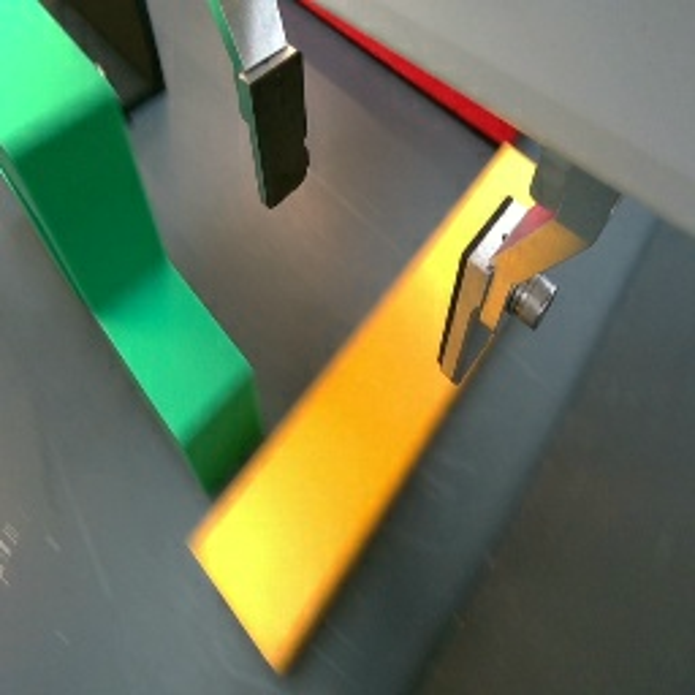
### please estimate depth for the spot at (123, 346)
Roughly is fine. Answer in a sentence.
Relative to the camera, the spot at (123, 346) sits at a depth of 6 inches.

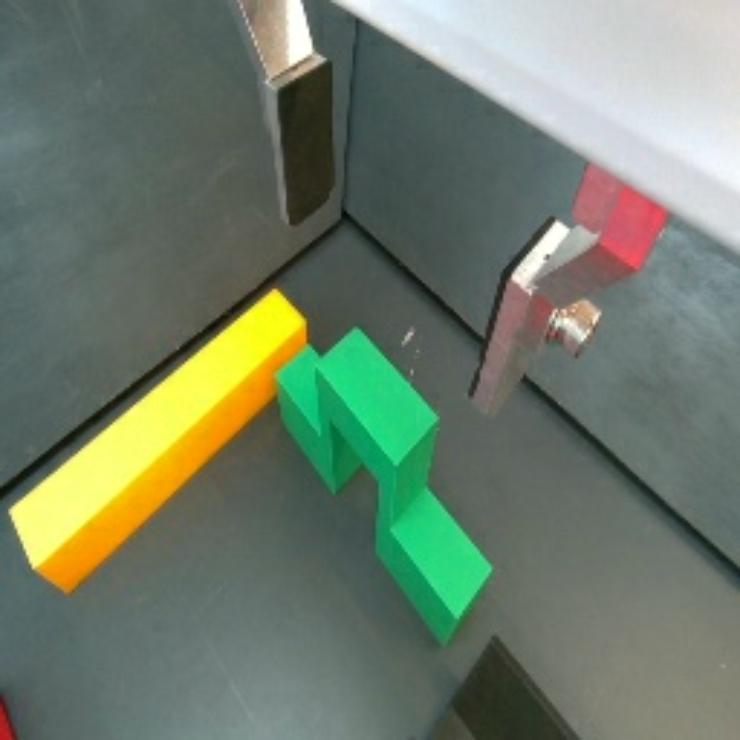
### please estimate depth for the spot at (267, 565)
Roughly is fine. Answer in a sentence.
Relative to the camera, the spot at (267, 565) sits at a depth of 11 inches.

